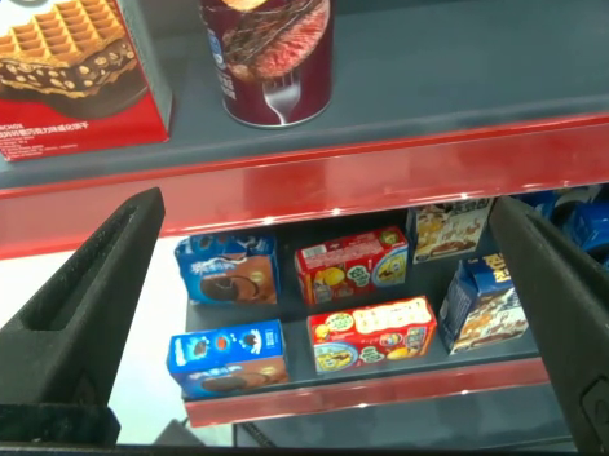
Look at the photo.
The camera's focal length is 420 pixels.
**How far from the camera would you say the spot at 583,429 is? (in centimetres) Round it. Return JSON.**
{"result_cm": 9}

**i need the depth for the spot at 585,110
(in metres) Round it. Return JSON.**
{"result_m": 0.23}

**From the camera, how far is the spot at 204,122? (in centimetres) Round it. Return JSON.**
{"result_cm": 23}

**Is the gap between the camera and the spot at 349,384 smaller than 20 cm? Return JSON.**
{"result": false}

